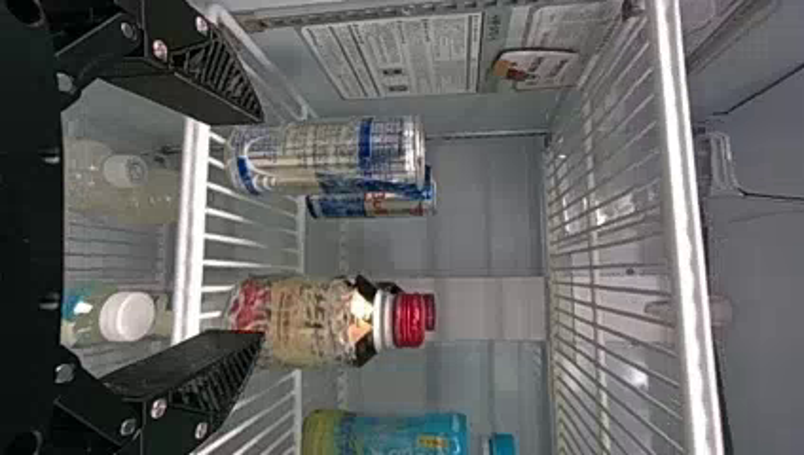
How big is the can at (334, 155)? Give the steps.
True size ≈ 13.3 cm
Edge pixels: (228, 159), (424, 153)
Size in the image = √((424 - 228)² + (159 - 153)²) = 196 px
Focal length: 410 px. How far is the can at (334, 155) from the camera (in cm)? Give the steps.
Depth = focal length · true size / size in the image = 410 · 13.3 / 196 = 27.8 cm
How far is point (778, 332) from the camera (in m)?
0.404
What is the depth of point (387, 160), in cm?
26.9
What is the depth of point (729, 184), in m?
0.233
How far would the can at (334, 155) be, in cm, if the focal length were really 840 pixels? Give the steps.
Depth = focal length · true size / size in the image = 840 · 13.3 / 196 = 57.0 cm
